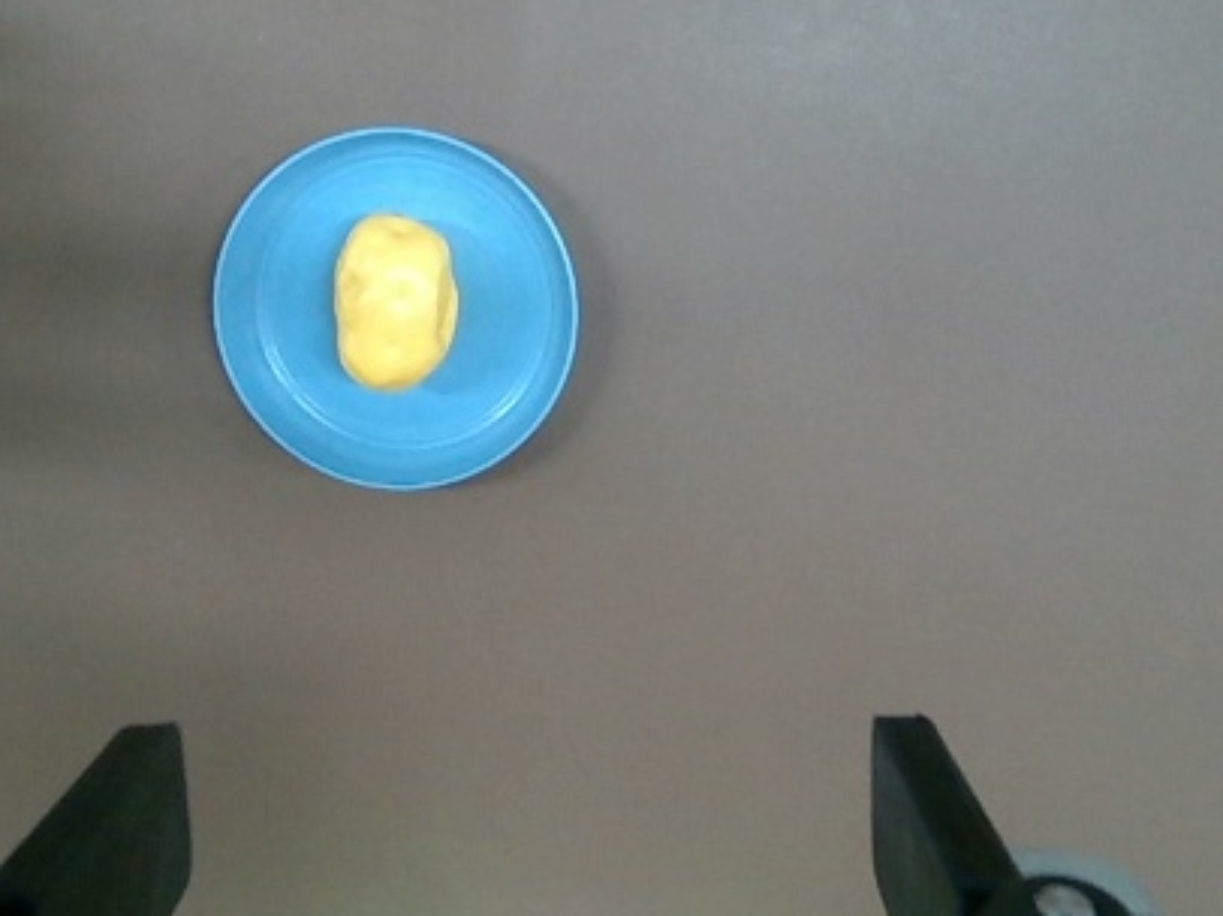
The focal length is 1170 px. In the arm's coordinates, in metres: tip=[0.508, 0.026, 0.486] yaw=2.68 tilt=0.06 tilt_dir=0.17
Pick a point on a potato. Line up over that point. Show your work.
Potato: pixel (396, 299)
Spot straight below the gripper: (621, 289)
Error right in the picture ≈ -0.113 m
Error up in the picture ≈ 0.003 m
Picture right, in the arm's axes = (cos(yaw), sin(yaw)) = (cos(2.68), sin(2.68)) = (-0.895, 0.445)
Picture up, in the arm's axes = (-sin(yaw), cos(yaw)) = (-0.445, -0.895)
Move = error right × picture right + error up × picture up = -0.113 × (-0.895, 0.445) + 0.003 × (-0.445, -0.895) = (0.100, -0.053) m
Goal = tip + move = (0.508, 0.026) + (0.100, -0.053) = (0.608, -0.027) m
Distance to move = √(0.100² + (-0.053)²) = 0.113 m
Lined up already (within 0.02 m)? 0.113 ≥ 0.02, so no
